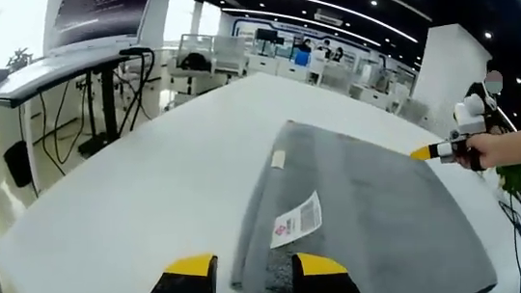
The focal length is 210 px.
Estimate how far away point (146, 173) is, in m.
0.198
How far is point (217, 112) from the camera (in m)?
0.392
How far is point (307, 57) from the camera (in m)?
3.185
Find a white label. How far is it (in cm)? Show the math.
Pixel: (296, 223)
Edge pixels: (271, 242), (320, 206)
Span in pixels = √((320 - 271)² + (242 - 206)²) = 61 px
Actual span ≈ 4.8 cm
Distance from the camera = focal length · actual span / span in pixels = 210 · 4.8 / 61 = 16.5 cm
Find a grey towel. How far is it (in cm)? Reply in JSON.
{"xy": [396, 227], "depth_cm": 19.7}
